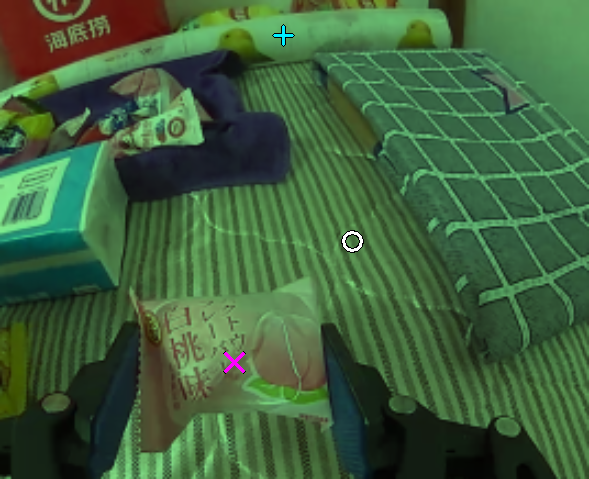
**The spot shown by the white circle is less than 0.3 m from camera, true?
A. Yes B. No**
A

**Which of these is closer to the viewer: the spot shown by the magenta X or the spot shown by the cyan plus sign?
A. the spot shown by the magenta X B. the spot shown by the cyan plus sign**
A

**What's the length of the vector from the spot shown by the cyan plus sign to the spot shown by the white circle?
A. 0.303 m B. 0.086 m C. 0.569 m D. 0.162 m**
A

